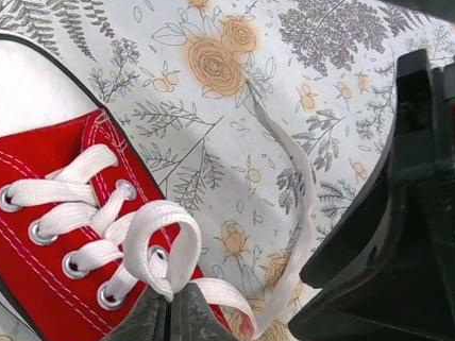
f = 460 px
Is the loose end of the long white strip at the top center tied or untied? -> Untied
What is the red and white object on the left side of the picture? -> A sneaker
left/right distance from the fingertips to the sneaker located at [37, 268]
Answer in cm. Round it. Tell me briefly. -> Looks like 5 cm to the left.
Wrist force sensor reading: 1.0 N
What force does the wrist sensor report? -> The wrist sensor reports a force of 1.0 N.
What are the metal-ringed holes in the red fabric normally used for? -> Lacing
